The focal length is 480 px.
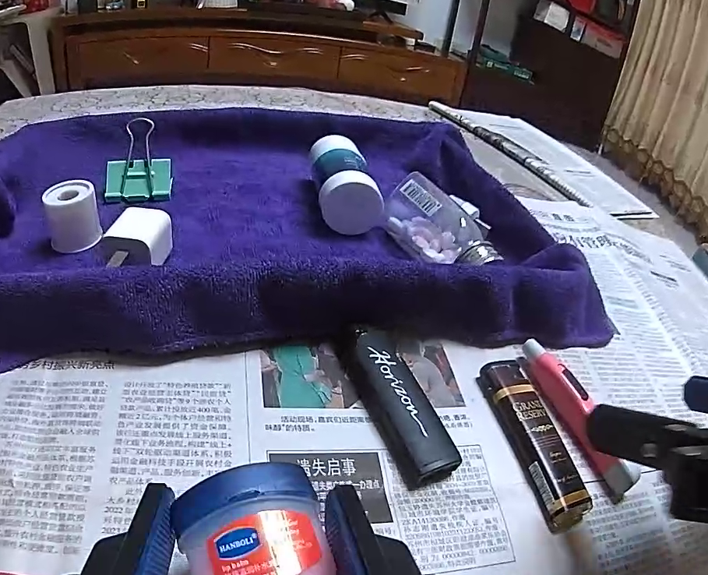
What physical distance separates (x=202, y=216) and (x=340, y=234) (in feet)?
0.265

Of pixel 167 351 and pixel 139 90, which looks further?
pixel 139 90

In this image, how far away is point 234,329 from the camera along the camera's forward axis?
18.7cm

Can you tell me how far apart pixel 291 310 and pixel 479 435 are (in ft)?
0.310

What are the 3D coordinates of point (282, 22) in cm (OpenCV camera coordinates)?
(-24.2, -116.6, 185.5)

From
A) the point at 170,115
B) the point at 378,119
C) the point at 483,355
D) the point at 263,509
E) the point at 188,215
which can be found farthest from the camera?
the point at 378,119

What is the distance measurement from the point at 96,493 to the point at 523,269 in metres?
0.213

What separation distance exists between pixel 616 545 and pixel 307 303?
17.1 centimetres

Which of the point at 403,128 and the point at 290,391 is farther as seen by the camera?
the point at 403,128

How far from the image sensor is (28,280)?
0.506ft

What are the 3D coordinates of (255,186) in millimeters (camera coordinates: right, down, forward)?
(-62, -68, 309)

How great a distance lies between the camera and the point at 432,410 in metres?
0.182

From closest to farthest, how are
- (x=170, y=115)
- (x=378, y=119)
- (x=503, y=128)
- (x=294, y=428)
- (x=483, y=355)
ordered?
(x=294, y=428), (x=483, y=355), (x=170, y=115), (x=378, y=119), (x=503, y=128)

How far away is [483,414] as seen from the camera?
20.1 centimetres

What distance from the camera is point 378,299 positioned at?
0.206 meters

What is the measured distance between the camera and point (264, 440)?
16.5cm

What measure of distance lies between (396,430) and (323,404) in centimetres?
3.1

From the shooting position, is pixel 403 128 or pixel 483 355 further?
pixel 403 128

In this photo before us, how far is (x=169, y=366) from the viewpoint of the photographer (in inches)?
7.16

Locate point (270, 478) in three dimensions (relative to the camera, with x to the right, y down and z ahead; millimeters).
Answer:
(-18, 44, 103)

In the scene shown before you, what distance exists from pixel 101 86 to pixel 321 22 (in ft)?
3.200

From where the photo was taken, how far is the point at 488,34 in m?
2.426

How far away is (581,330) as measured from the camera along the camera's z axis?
0.264 metres
